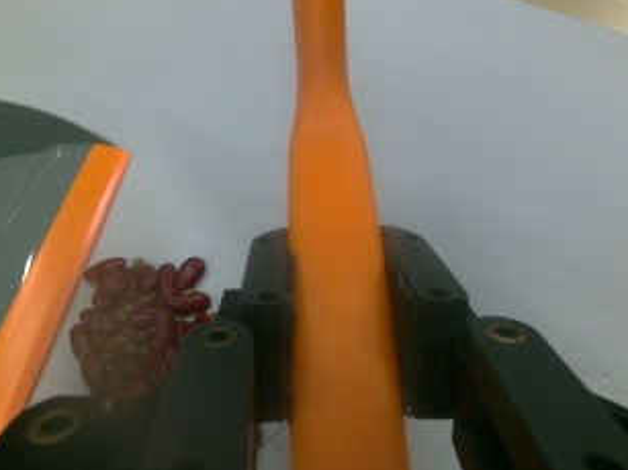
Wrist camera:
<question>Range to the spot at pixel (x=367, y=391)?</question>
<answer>approx. 77 millimeters</answer>
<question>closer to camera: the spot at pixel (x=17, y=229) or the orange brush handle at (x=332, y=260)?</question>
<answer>the orange brush handle at (x=332, y=260)</answer>
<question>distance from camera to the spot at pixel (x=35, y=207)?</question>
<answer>approx. 186 millimeters</answer>
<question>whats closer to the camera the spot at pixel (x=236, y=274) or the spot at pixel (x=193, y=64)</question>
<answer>the spot at pixel (x=236, y=274)</answer>
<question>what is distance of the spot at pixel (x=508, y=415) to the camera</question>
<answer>approx. 56 millimeters</answer>
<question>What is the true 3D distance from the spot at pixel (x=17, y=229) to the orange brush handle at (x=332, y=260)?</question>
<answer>approx. 155 millimeters</answer>
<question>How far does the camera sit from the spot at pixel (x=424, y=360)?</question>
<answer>approx. 77 millimeters</answer>
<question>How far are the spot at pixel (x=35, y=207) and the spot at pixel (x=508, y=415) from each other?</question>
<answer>approx. 198 millimeters</answer>
